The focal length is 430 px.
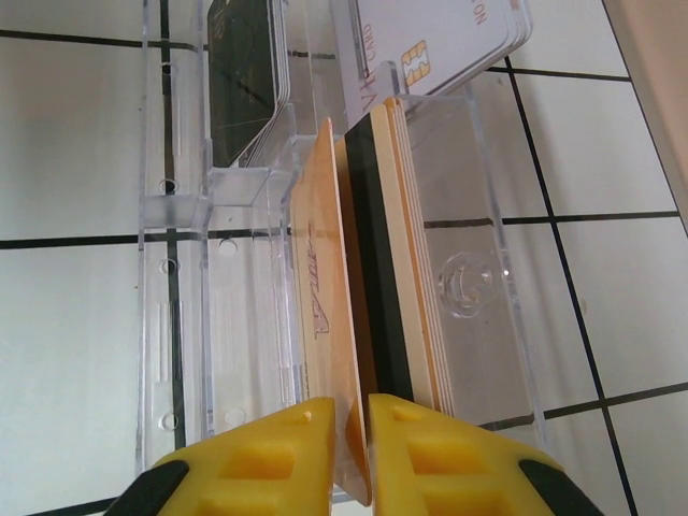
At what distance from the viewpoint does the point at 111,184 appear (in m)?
0.18

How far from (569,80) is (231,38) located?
0.23 metres

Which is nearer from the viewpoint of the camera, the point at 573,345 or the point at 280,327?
the point at 280,327

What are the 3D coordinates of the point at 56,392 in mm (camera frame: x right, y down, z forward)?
(-106, 48, 155)

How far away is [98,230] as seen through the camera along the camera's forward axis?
0.573 ft

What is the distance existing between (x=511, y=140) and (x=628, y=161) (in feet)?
0.28

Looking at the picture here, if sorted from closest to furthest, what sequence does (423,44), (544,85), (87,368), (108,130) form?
(423,44)
(87,368)
(108,130)
(544,85)

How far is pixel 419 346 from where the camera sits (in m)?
0.09

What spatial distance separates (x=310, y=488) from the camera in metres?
0.06

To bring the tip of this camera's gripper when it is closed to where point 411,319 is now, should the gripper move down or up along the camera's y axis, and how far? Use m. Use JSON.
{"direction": "up", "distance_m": 0.021}

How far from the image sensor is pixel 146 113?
19.5 cm

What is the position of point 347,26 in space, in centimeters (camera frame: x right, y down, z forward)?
(0.1, -8.0, 14.3)

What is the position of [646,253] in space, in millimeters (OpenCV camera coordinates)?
(180, -6, 249)

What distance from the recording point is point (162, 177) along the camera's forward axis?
0.19 meters

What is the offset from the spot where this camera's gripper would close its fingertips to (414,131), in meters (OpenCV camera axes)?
(0.019, -0.073, 0.031)

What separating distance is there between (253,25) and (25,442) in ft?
0.54

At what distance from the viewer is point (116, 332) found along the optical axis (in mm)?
166

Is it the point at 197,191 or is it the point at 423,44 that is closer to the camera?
the point at 423,44

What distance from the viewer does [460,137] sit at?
0.405 feet

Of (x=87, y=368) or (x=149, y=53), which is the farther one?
(x=149, y=53)

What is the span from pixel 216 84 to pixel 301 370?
0.12 metres

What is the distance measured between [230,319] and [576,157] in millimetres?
223

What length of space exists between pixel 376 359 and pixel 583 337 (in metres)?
0.17

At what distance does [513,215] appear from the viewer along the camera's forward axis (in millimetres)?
232

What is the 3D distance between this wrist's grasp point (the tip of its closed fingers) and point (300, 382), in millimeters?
88

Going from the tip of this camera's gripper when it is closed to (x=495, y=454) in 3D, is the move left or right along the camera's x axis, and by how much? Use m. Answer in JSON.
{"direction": "right", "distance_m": 0.021}

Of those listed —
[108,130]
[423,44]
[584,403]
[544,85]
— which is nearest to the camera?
[423,44]
